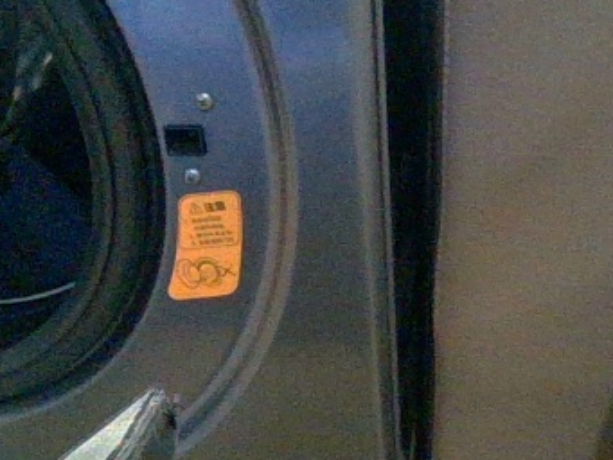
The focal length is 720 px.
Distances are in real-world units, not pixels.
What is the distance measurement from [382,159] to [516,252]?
2.74 inches

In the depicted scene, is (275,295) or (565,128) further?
(275,295)

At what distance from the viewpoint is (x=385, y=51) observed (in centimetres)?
26.9

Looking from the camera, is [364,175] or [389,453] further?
[389,453]

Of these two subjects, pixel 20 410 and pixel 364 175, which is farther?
pixel 20 410

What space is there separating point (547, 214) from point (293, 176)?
10.2cm

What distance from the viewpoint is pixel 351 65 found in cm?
25.3

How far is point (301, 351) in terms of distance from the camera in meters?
0.323

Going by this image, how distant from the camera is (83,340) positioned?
1.177 feet

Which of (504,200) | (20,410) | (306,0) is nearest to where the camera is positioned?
(306,0)

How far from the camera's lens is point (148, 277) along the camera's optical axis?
1.064ft

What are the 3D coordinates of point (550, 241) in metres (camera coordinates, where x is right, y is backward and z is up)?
(0.101, -0.286, -0.005)

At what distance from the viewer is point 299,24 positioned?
24.7cm

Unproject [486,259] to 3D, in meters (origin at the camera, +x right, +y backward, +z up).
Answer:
(0.076, -0.298, -0.013)

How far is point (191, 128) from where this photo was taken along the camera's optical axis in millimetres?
278

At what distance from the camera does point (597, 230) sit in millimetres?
279

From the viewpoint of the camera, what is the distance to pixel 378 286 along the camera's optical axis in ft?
1.006

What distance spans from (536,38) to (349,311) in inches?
5.36

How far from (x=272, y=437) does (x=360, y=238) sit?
0.403 ft

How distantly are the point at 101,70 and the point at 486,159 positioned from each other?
148 mm

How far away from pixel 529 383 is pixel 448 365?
3.9 cm

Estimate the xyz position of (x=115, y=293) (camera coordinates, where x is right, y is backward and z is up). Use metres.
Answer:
(-0.085, -0.334, -0.029)

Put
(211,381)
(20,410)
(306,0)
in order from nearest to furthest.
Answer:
1. (306,0)
2. (211,381)
3. (20,410)
